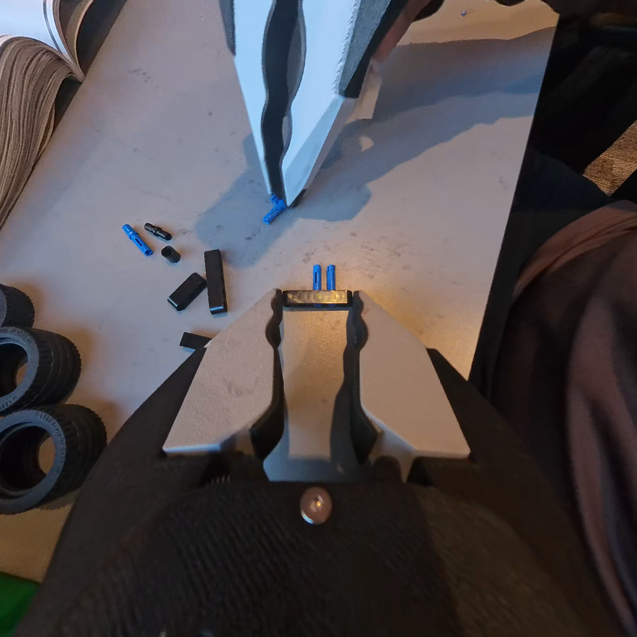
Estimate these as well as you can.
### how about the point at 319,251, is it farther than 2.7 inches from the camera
Yep

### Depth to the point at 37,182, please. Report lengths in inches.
7.0 inches

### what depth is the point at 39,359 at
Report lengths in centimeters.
12.7 centimeters

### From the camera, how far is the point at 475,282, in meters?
0.156 meters

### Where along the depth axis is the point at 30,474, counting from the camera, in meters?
0.129 meters

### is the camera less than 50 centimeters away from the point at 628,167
Nope

